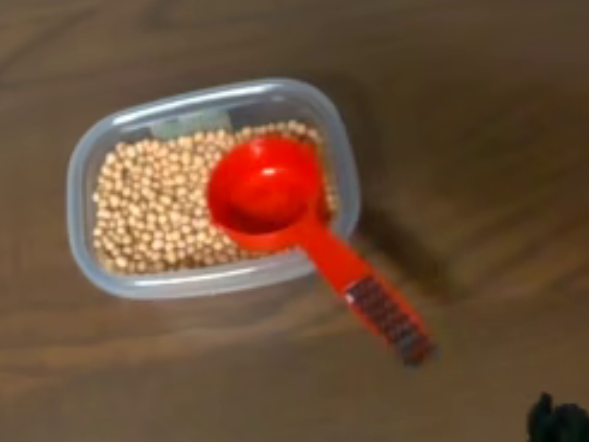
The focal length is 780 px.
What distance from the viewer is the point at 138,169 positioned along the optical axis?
1.532 feet

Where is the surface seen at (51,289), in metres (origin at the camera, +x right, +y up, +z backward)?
(-0.159, -0.045, -0.496)

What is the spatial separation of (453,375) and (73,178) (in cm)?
23.8

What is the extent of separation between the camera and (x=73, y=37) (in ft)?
1.90

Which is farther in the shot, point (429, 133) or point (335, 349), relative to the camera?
point (429, 133)

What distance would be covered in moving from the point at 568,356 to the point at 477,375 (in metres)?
0.05

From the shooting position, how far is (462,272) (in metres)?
0.48

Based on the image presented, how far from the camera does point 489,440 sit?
43.8 cm

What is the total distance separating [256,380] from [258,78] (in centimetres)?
20.9

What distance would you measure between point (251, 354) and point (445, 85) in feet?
0.69

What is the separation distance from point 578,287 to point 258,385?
0.18 m

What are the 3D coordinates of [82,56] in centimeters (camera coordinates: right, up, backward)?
(-15.8, 12.4, -56.9)

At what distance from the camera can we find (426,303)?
47.2 centimetres

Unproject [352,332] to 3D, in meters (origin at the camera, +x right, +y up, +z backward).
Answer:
(0.030, -0.064, -0.468)

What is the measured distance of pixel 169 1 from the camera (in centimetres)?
58.1

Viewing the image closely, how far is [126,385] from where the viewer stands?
46.5cm

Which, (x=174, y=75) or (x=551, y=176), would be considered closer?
(x=551, y=176)

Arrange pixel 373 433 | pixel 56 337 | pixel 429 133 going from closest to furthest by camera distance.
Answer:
pixel 373 433
pixel 56 337
pixel 429 133

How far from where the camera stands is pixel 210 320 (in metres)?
0.48

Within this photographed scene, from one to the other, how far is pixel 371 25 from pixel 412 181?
0.395 feet

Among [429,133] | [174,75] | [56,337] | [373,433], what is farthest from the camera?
[174,75]

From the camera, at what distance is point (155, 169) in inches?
18.42

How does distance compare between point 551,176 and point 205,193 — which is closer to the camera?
point 205,193
